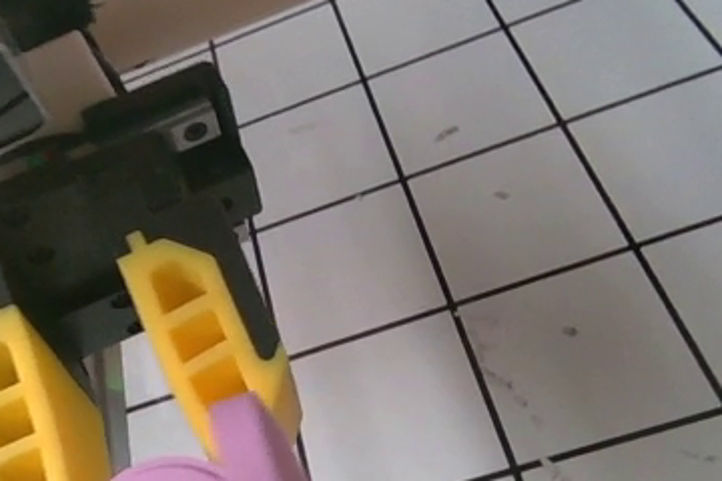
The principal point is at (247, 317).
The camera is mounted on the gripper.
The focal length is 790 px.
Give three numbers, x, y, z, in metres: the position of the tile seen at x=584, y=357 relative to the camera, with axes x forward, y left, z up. (0.398, -0.169, -0.020)
